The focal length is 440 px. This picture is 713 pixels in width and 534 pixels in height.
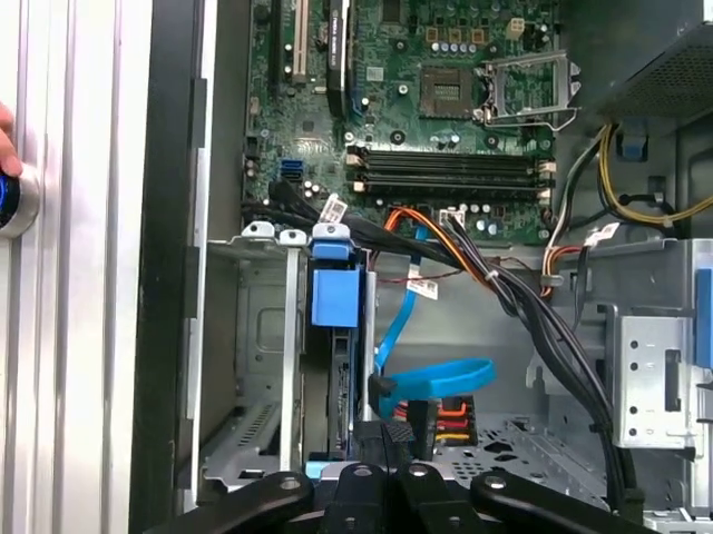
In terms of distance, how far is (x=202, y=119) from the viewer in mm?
197

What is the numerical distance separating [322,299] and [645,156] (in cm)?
31.8

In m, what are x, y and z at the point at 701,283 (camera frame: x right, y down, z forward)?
(0.159, 0.005, 0.199)

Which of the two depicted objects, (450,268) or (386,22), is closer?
(450,268)

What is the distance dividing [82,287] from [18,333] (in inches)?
2.56

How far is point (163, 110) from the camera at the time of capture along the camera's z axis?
19.1 centimetres

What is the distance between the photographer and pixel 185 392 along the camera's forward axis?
0.194 metres

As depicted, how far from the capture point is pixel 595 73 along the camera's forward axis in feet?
1.004

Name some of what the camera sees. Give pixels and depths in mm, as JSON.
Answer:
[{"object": "grey metal cage", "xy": [266, 367], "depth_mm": 358}, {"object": "disk", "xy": [338, 367], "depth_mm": 211}]

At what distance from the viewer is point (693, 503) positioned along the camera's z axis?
206mm

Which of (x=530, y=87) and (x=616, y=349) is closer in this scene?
(x=616, y=349)

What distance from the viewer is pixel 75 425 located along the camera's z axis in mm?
361

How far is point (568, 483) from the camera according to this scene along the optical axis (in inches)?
9.68

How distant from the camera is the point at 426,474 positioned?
0.115 m

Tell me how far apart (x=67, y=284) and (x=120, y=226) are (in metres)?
0.065

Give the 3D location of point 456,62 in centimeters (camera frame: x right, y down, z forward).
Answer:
(8.2, -16.8, 35.2)

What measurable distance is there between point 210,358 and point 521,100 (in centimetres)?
30.4

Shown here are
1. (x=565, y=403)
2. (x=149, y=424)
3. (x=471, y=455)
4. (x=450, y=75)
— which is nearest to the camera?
(x=149, y=424)
